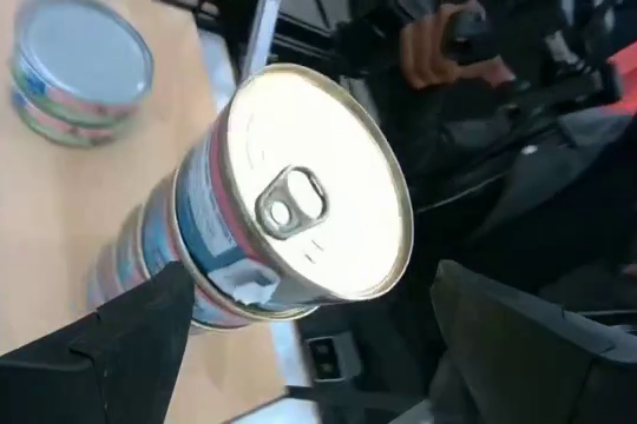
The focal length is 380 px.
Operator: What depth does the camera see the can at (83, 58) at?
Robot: The estimated depth of the can at (83, 58) from the camera is 24.3 centimetres.
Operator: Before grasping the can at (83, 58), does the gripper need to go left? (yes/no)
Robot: yes
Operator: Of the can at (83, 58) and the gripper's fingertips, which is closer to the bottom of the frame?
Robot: The gripper's fingertips are nearer the bottom of the frame than the can at (83, 58).
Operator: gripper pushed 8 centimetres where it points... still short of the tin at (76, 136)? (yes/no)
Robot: yes
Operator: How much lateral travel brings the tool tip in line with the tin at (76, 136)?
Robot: To line the gripper up with the tin at (76, 136), it needs to move 15.4 centimetres to the left.
